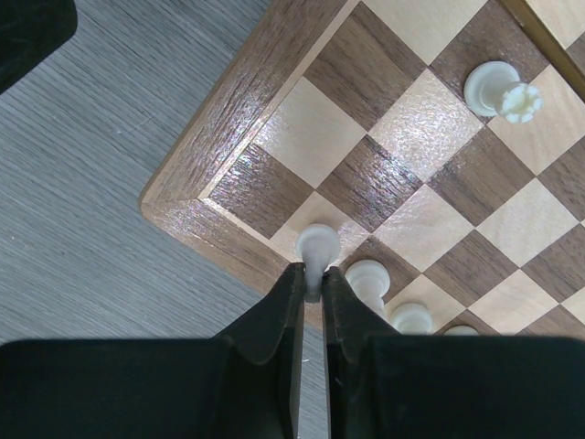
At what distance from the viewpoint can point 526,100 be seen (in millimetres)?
108

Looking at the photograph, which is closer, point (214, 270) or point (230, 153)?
point (230, 153)

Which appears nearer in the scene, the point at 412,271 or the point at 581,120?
the point at 581,120

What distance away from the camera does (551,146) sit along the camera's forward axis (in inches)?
5.48

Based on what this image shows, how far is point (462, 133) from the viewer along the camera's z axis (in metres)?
0.140

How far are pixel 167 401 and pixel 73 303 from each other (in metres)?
0.225

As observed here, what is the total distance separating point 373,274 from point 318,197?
4.1 centimetres

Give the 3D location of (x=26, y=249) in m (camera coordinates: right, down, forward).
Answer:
(-0.135, 0.015, 0.210)

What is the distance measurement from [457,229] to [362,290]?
4.7cm

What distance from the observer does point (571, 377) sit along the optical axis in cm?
3.0

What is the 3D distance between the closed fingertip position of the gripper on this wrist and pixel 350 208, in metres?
0.030

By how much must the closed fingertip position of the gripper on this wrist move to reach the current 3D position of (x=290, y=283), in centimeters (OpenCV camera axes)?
(-0.8, -0.1, -3.1)

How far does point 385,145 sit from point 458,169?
0.030 m

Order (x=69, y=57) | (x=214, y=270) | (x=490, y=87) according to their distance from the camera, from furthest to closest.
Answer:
1. (x=214, y=270)
2. (x=69, y=57)
3. (x=490, y=87)

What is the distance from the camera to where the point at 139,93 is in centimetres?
17.0

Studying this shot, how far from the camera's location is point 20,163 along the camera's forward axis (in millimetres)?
188

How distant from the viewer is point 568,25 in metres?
0.122

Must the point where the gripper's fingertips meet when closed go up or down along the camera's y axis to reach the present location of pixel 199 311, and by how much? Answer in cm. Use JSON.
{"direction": "down", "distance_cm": 3.1}

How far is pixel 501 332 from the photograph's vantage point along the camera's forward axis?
0.598 ft

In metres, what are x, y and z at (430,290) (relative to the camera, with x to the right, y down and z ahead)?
(0.062, 0.032, 0.174)

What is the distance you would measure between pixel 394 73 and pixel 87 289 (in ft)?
0.623

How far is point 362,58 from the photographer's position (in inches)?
5.17

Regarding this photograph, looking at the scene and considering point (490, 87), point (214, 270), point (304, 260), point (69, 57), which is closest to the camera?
point (490, 87)

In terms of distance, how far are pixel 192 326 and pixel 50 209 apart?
0.093 metres

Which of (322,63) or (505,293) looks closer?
(322,63)

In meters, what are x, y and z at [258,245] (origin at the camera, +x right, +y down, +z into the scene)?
(-0.014, 0.011, 0.169)

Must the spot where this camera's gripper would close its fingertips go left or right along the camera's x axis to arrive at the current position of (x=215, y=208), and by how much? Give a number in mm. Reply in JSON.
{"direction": "left", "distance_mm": 38}
